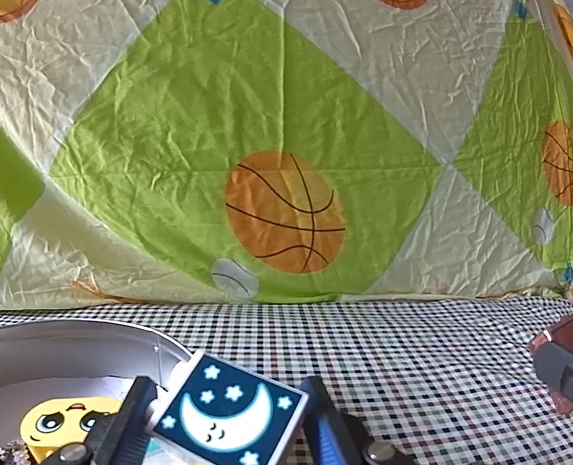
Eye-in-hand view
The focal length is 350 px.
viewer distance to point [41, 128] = 0.361 m
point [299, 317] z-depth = 0.444 m
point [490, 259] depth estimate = 0.511 m
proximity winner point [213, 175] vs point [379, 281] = point [213, 175]
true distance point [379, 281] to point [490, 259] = 0.209 m
